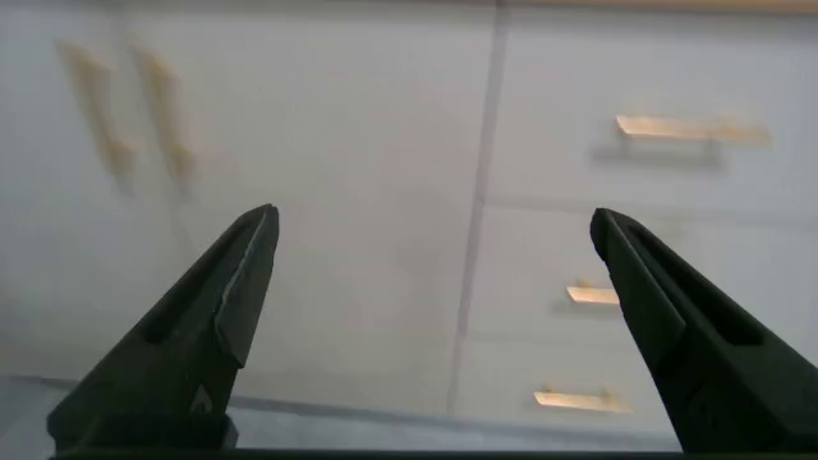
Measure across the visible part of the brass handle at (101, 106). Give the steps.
Real span ≈ 14.3 cm
Edge pixels: (78, 47), (127, 169)
Apparent span = sqrt((127 - 78)^2 + (169 - 47)^2) = 131 px
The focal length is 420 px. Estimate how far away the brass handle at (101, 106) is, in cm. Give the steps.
Depth = focal length * real span / apparent span = 420 * 14.3 / 131 = 45.8 cm
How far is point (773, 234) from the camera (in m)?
0.53
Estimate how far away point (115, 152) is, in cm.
50.7
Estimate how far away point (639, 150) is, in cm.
46.7
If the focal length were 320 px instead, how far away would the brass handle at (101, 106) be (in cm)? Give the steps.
Depth = focal length * real span / apparent span = 320 * 14.3 / 131 = 34.9 cm
